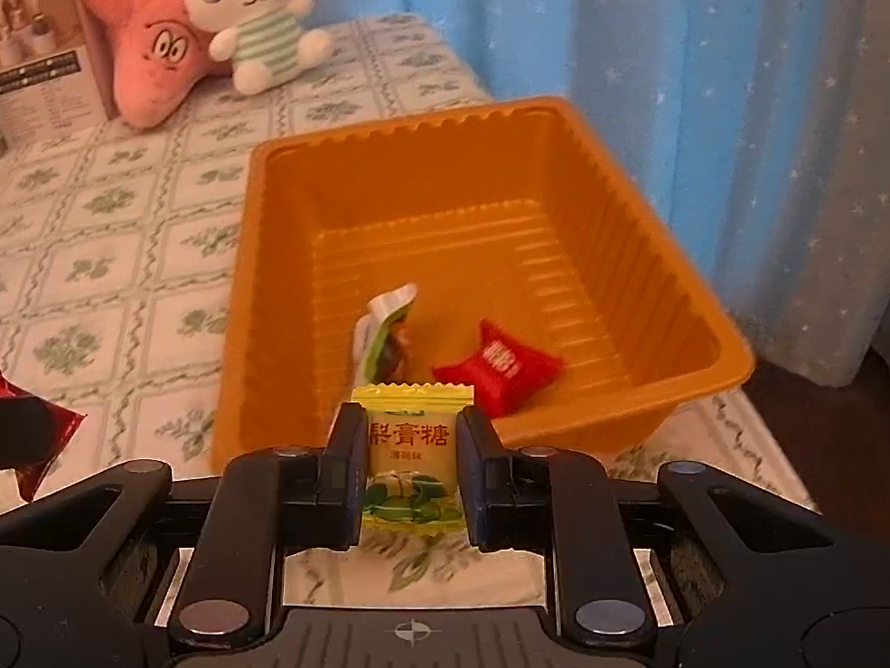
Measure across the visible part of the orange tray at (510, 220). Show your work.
True span ≈ 22.1 cm
Edges: (233, 289), (696, 271)
Span in the image = √((696 − 233)² + (289 − 271)²) = 463 px
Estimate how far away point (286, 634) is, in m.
0.055
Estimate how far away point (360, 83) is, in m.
0.666
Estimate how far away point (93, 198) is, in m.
0.544
